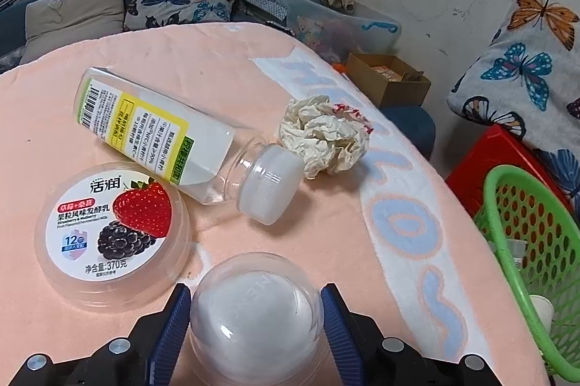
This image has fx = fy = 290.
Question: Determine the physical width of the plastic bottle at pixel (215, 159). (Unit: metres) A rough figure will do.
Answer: It's about 0.04m across.

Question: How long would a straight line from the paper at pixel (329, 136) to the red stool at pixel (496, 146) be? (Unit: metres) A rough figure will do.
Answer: It comes to 0.57m.

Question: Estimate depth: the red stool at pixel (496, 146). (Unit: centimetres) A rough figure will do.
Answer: About 46cm.

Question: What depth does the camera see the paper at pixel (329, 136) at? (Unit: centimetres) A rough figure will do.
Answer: The depth is 16cm.

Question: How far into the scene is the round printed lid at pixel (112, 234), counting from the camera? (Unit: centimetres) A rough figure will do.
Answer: Maybe 14cm.

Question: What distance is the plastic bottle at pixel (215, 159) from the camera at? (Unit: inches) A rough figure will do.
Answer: Its depth is about 5in.

